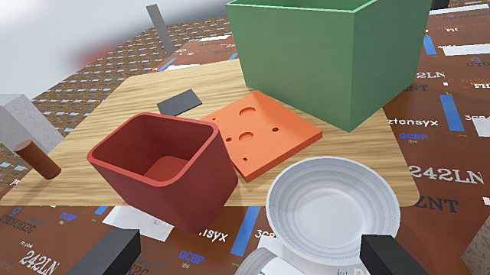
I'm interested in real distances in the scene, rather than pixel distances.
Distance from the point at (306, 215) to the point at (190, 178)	12.6cm
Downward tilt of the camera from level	39°
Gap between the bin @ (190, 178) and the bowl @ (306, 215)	5.6cm
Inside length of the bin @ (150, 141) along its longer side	13.9cm
